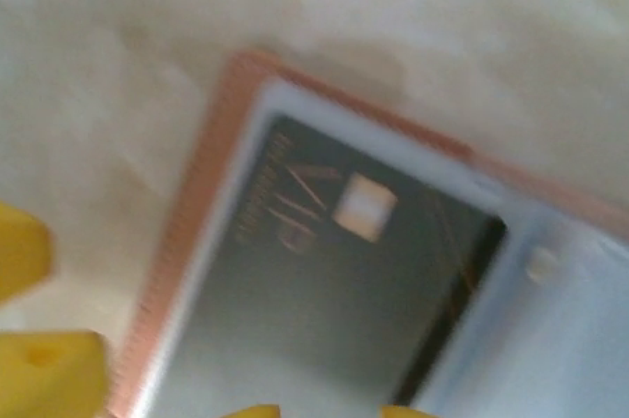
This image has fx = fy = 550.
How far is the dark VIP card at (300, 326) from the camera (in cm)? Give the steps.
Real span: about 5.6 cm
Opposite edges: (204, 279), (418, 385)
Span in the image = sqrt((418 - 204)^2 + (385 - 279)^2) = 239 px
Depth = focal length * real span / span in the image = 550 * 5.6 / 239 = 12.9 cm
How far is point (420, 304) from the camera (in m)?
0.12
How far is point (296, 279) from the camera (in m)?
0.13
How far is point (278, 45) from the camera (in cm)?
12.7
